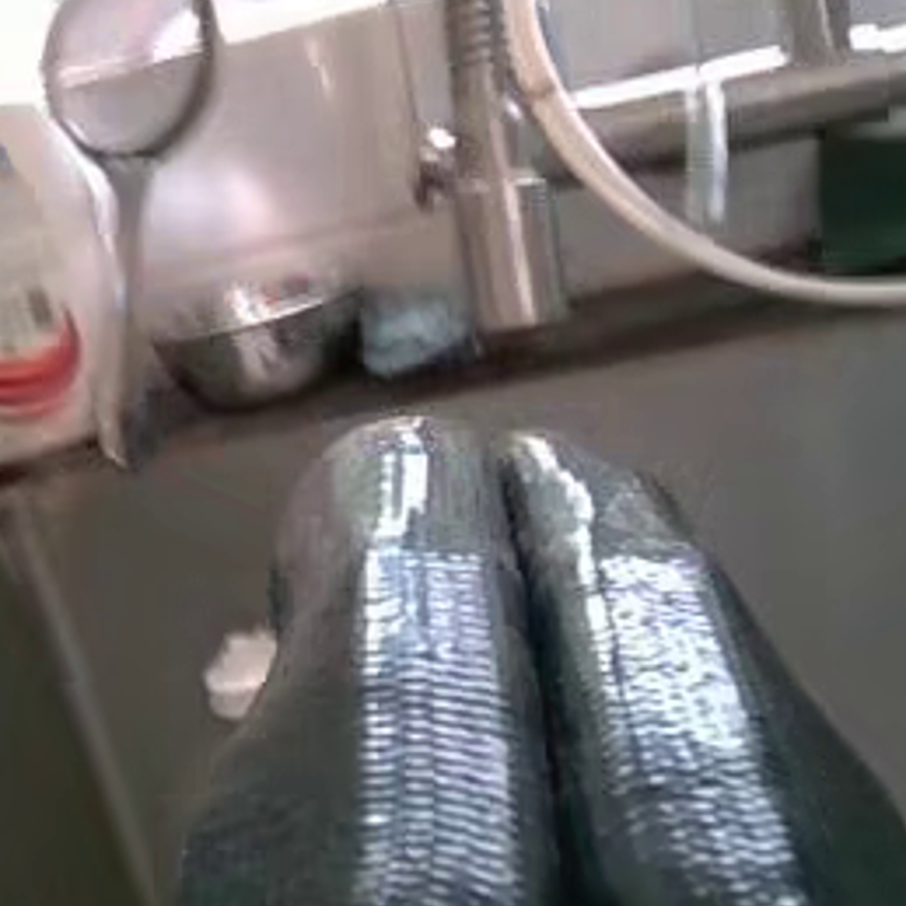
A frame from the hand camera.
Question: Does dragging the bowl at pixel x=250, y=348 leftward take it away from the middle of the image?
Answer: yes

Question: If only the left half of the picture were kept, would the bowl at pixel x=250, y=348 be cropped out?
Answer: no

